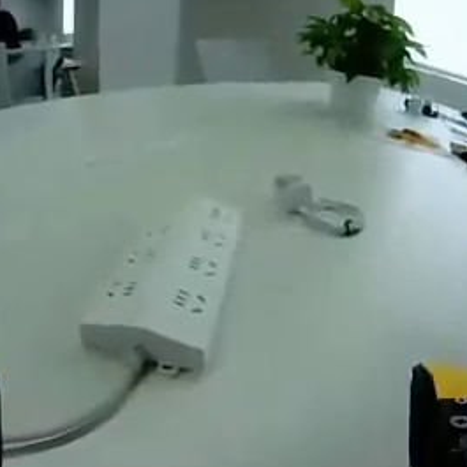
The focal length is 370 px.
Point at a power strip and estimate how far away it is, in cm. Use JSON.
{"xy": [157, 307], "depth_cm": 25.0}
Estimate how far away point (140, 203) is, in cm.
46.4
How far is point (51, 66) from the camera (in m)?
1.87
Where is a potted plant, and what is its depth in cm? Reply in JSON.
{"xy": [362, 43], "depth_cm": 83.8}
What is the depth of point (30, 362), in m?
0.23
